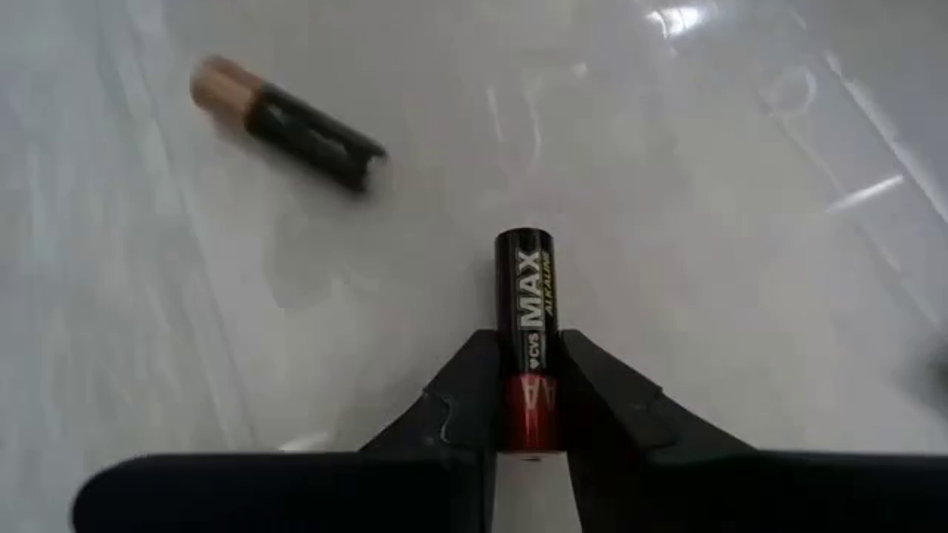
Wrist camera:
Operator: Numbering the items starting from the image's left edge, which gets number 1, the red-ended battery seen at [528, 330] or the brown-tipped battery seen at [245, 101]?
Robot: the brown-tipped battery
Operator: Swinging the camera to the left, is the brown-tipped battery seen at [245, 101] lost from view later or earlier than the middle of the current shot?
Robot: later
